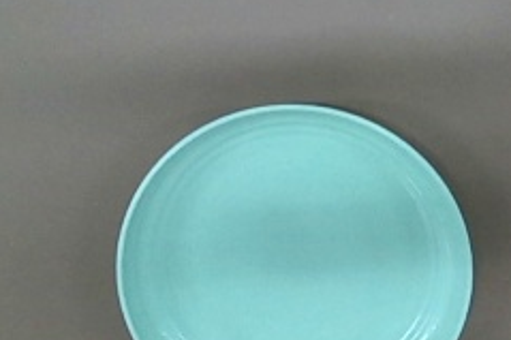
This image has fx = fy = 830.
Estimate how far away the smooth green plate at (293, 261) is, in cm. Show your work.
Physical span ≈ 19.6 cm
Opposite edges: (118, 270), (471, 270)
Span in the image = 471 - 118 = 353 px
Depth = focal length * physical span / span in the image = 830 * 19.6 / 353 = 46.1 cm
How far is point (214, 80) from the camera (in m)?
0.463
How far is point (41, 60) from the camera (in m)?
0.458
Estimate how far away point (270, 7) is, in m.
0.456
